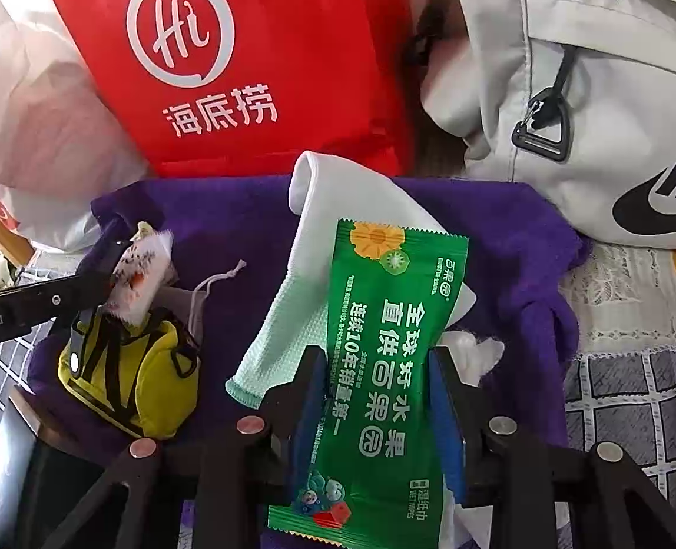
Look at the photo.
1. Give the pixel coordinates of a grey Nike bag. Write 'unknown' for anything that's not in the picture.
(633, 99)
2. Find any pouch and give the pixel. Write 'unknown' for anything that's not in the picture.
(133, 382)
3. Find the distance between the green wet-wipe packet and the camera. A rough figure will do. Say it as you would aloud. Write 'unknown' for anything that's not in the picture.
twelve centimetres
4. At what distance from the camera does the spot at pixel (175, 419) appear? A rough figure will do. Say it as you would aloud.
eighteen centimetres
